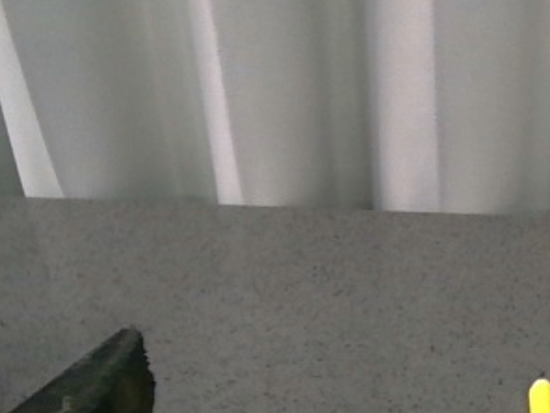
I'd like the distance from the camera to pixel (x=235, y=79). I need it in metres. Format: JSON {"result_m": 0.615}
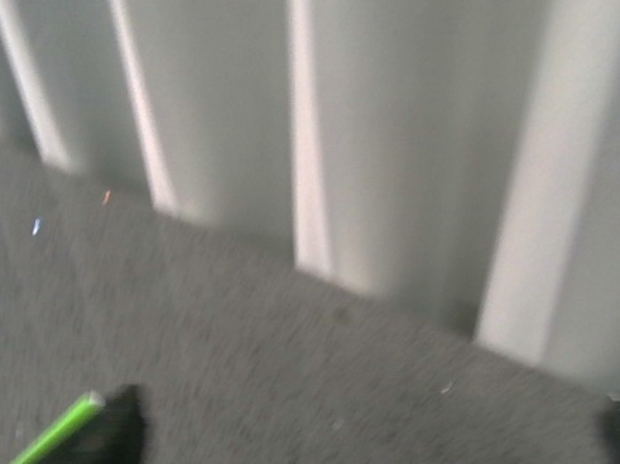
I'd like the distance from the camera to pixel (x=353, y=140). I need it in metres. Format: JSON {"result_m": 0.375}
